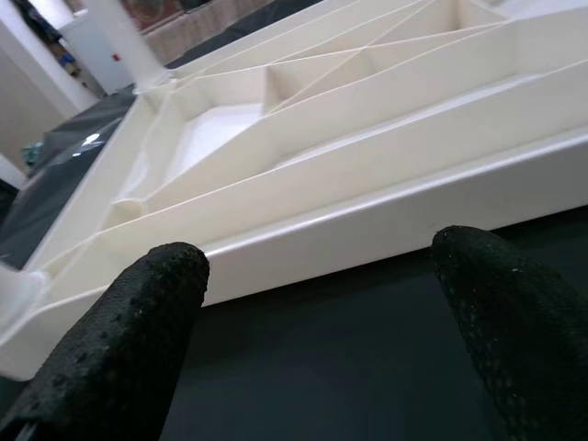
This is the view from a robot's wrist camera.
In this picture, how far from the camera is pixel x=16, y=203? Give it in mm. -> about 396 millimetres
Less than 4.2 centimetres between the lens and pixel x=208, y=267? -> no
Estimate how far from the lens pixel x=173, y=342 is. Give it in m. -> about 0.074 metres
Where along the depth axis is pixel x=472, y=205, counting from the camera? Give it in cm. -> about 12.8 centimetres
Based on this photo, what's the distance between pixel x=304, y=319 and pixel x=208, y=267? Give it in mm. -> about 62 millimetres
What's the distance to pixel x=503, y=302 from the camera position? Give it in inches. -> about 2.8 inches
